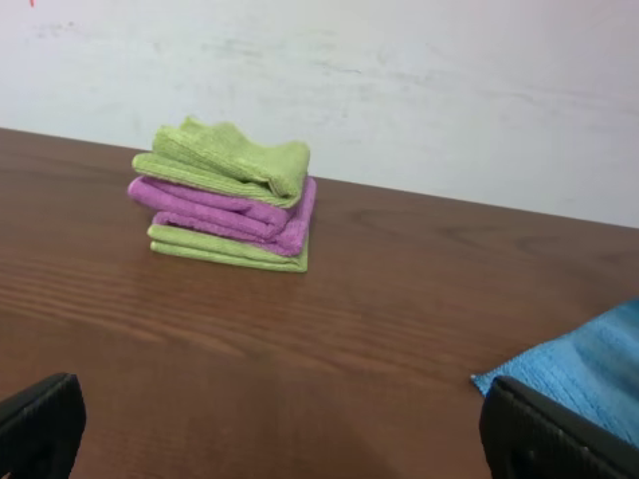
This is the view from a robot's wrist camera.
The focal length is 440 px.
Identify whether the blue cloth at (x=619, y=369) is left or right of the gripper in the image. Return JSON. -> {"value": "right"}
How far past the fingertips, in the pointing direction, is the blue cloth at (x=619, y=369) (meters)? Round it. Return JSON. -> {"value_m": 0.21}
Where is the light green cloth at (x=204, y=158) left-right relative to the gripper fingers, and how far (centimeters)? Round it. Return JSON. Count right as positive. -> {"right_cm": -7}
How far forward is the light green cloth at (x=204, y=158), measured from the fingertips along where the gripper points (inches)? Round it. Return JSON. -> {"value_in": 12}
